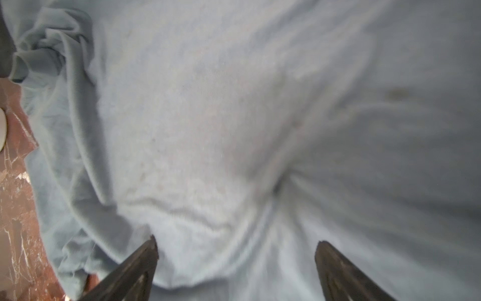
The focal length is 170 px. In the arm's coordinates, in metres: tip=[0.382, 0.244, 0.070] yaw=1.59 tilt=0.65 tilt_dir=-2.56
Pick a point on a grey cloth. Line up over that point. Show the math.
Grey cloth: at (246, 130)
Where the gripper would land: (256, 219)
Error right in the picture ≈ -0.008 m
Error up in the picture ≈ 0.071 m
Picture right, in the arm's axes = (cos(yaw), sin(yaw)) = (cos(1.59), sin(1.59)) = (-0.019, 1.000)
Picture up, in the arm's axes = (-sin(yaw), cos(yaw)) = (-1.000, -0.019)
Move = error right × picture right + error up × picture up = -0.008 × (-0.019, 1.000) + 0.071 × (-1.000, -0.019) = (-0.071, -0.009) m
Goal = tip + move = (0.382, 0.244) + (-0.071, -0.009) = (0.311, 0.235) m
Length of the move = √((-0.071)² + (-0.009)²) = 0.072 m
Already lined up (within 0.02 m)? 0.072 ≥ 0.02, so no
